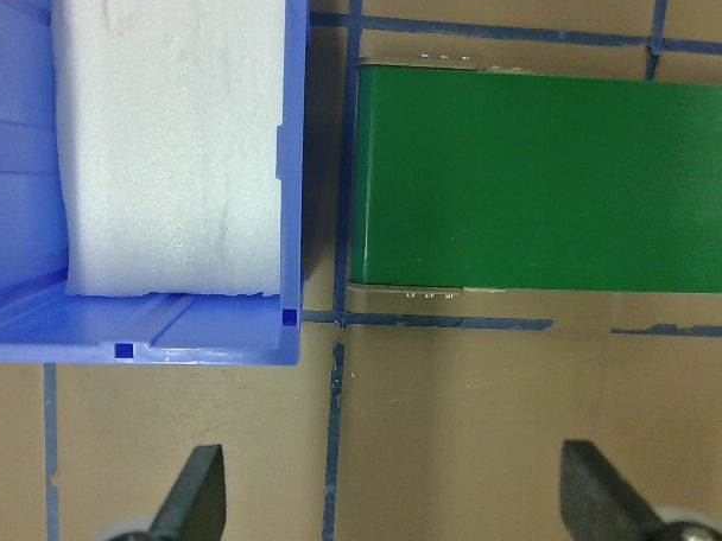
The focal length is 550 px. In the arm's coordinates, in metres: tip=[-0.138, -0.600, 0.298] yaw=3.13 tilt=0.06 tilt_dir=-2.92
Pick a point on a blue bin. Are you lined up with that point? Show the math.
Blue bin: pixel (18, 314)
Going straight down, the gripper lands at: (341, 291)
Gap right in the image ≈ -0.216 m
Gap up in the image ≈ 0.005 m, after correcting for the viewing angle (in raw pixels, the point is below the landing spot)
Image right, in the arm's axes = (cos(yaw), sin(yaw)) = (cos(3.13), sin(3.13)) = (-1.000, 0.012)
Image up, in the arm's axes = (-sin(yaw), cos(yaw)) = (-0.012, -1.000)
Move = gap right · image right + gap up · image up = -0.216 · (-1.000, 0.012) + 0.005 · (-0.012, -1.000) = (0.216, -0.008) m
New position = tip + move = (-0.138, -0.600) + (0.216, -0.008) = (0.078, -0.608) m
Distance to move = √(0.216² + (-0.008)²) = 0.216 m
Lined up (within 0.02 m)? 0.216 ≥ 0.02, so no
